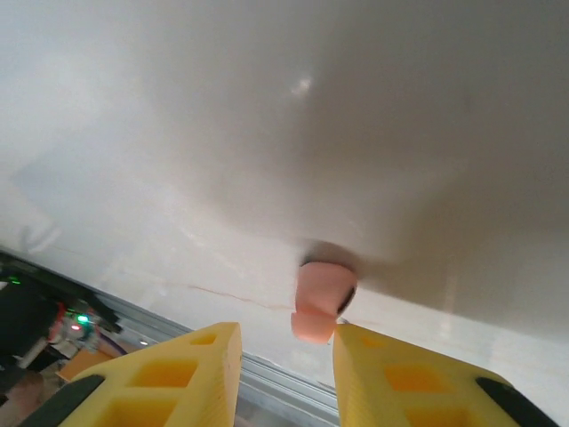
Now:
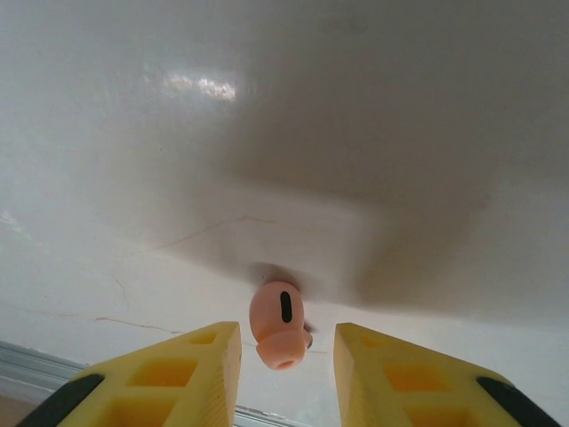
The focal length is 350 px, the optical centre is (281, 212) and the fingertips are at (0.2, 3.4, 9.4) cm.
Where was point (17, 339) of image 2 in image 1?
[142, 303]
